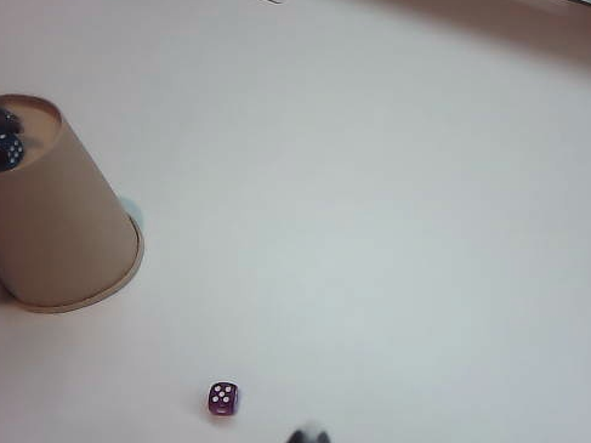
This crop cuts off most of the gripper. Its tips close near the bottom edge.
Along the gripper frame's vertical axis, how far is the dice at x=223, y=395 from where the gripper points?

Down 12.5cm.

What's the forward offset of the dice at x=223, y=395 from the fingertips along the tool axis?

11.5cm.

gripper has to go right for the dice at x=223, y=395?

No.

